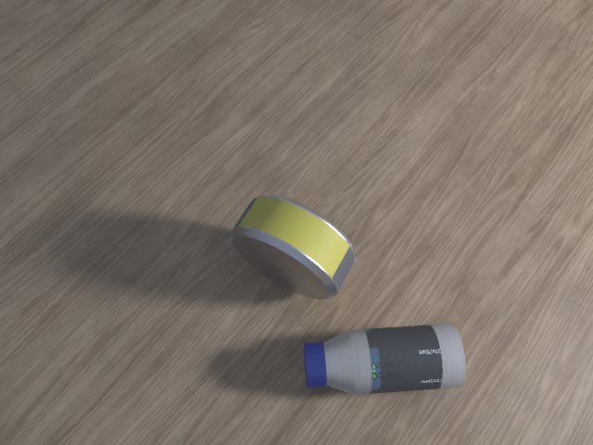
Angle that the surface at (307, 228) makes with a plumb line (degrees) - 77 degrees
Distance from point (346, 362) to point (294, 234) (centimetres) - 9.0 centimetres
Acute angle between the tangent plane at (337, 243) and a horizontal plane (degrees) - 45 degrees
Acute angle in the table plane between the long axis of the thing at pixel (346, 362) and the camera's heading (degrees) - 86 degrees
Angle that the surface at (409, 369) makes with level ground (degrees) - 28 degrees
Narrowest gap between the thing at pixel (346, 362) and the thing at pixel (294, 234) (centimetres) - 2.5 centimetres
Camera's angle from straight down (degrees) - 24 degrees
